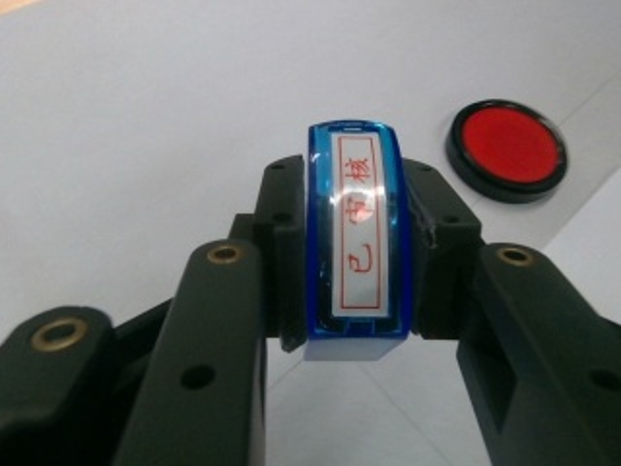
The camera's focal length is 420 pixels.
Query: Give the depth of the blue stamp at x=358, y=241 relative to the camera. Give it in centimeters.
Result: 9 cm
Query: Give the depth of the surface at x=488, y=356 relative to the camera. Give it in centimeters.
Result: 8 cm
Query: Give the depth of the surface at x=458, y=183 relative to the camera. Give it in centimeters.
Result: 24 cm
